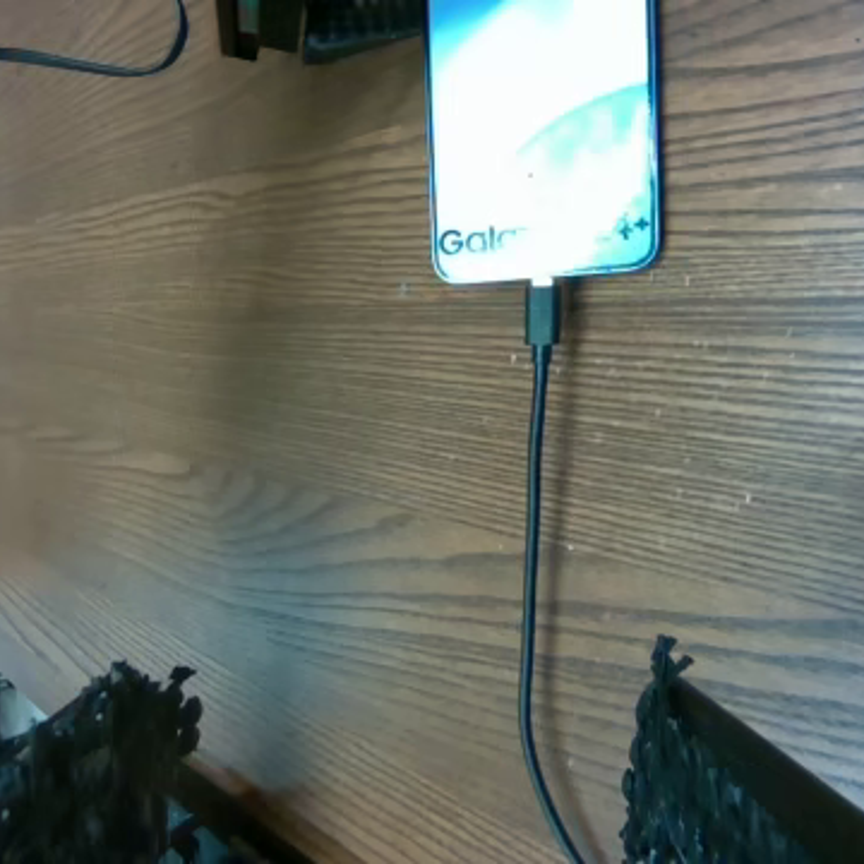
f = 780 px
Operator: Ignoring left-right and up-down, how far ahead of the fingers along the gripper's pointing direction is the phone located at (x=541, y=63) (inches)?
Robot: About 8.9in
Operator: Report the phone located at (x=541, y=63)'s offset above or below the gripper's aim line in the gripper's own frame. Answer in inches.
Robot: 2.9in up
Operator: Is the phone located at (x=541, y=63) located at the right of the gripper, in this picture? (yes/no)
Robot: Yes
